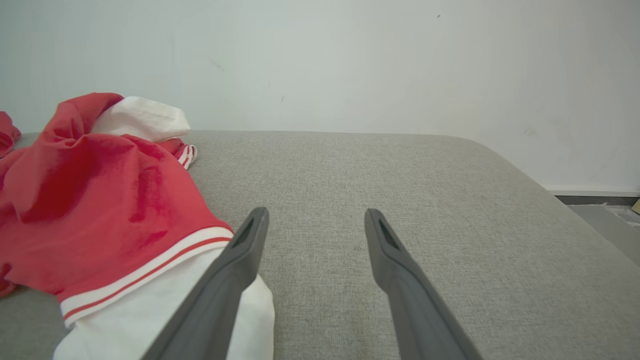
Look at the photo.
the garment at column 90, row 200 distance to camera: 19.4 centimetres
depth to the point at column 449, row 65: 60.4 centimetres
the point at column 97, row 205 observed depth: 18.9 centimetres
